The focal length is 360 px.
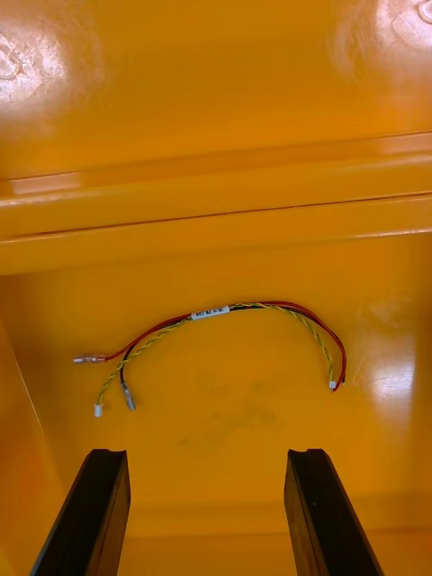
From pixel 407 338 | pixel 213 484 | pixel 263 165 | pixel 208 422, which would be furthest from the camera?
pixel 213 484

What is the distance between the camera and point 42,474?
26.3 centimetres

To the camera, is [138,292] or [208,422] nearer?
[138,292]

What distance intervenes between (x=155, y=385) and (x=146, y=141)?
155 millimetres

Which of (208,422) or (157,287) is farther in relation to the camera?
(208,422)

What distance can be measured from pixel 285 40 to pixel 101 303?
0.569 feet

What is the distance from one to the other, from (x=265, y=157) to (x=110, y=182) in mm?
70

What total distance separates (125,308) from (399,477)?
0.24 m

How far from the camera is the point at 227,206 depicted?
135mm

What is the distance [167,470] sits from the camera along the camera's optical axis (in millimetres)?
274

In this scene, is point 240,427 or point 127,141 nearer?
point 127,141

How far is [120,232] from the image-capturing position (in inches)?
5.49

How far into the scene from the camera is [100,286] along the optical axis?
0.713 ft

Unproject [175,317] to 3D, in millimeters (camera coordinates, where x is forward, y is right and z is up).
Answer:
(224, -21, -19)

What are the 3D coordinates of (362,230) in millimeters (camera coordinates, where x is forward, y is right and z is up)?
(137, 60, 22)

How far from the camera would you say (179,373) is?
0.24 metres

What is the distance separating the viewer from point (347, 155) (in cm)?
14.7

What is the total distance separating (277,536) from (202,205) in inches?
11.69

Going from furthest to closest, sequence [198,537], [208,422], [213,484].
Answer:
[198,537]
[213,484]
[208,422]

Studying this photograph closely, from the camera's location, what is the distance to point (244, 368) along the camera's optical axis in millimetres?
236

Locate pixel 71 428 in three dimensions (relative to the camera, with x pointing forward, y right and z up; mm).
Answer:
(260, -101, -104)

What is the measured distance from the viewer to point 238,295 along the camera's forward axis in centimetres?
21.7

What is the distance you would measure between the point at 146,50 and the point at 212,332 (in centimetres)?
15.8
